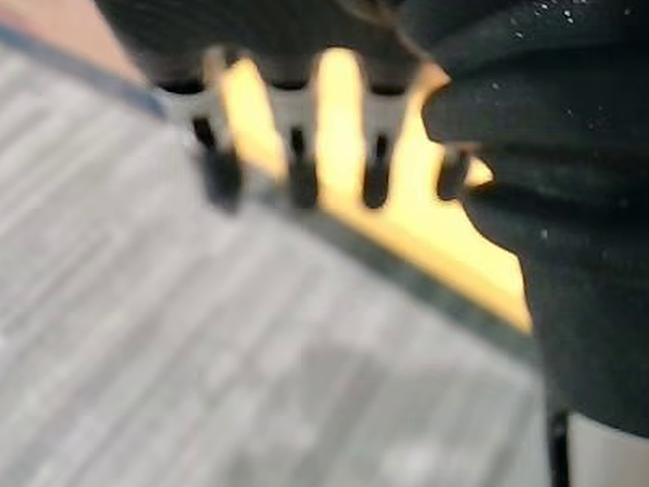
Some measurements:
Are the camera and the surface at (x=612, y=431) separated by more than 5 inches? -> No.
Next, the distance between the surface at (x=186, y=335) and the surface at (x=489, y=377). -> About 13.3 inches.
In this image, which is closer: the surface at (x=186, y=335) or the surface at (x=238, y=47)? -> The surface at (x=238, y=47).
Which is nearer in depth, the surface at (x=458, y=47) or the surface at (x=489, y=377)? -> The surface at (x=458, y=47).
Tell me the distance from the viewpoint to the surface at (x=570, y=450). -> About 3.1 inches.
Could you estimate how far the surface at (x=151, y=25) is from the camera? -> About 3.9 inches.
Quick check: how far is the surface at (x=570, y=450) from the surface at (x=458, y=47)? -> About 2.6 inches.
